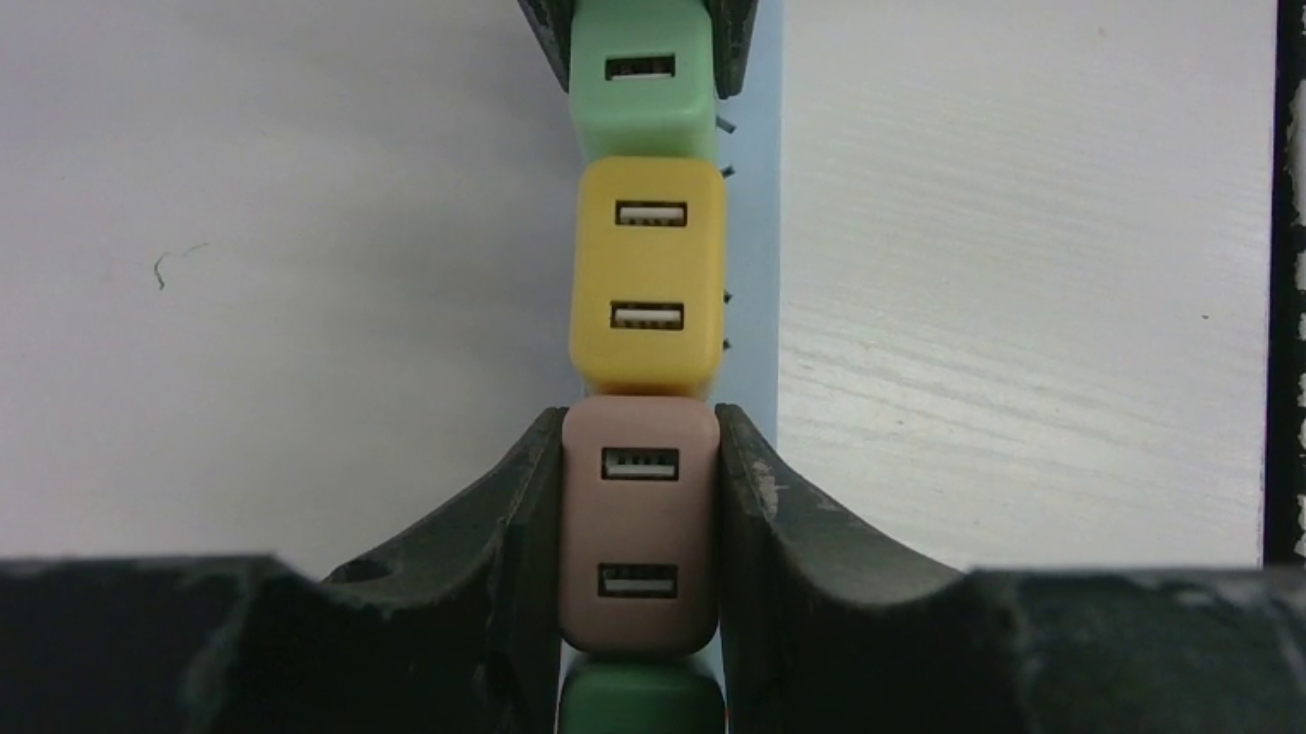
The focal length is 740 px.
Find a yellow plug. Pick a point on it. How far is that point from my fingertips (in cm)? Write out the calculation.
Where the fingertips would meet: pixel (643, 421), depth ≈ 14.9 cm
Yellow plug: pixel (648, 292), depth ≈ 12.3 cm
Ahead = object depth - fingertip depth = 12.3 - 14.9 = -2.6 cm
Right of the fingertips ≈ 0.1 cm
Down from the fingertips ≈ -2.5 cm
Total distance = √(ahead² + right² + down²) = √((-2.6)² + 0.1² + (-2.5)²) = 3.6 cm
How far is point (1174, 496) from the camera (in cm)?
18.9
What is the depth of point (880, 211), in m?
0.211
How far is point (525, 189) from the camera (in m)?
0.215
